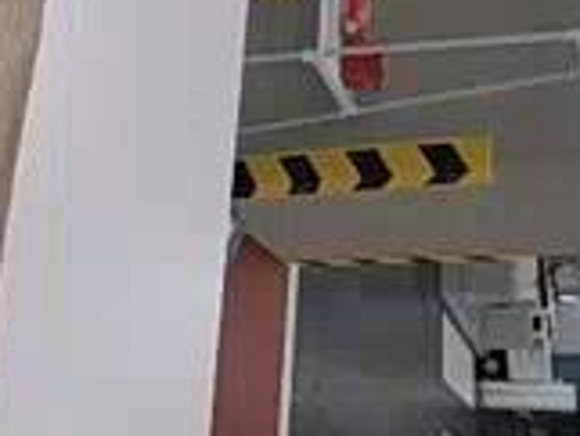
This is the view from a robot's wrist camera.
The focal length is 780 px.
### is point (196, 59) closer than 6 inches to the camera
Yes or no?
No

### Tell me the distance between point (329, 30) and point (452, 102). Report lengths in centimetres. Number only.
39.1

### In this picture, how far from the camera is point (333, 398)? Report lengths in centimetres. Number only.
352.8

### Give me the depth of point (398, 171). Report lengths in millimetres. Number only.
2124

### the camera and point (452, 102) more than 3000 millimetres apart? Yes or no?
No

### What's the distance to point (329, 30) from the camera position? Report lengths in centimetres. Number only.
190.6

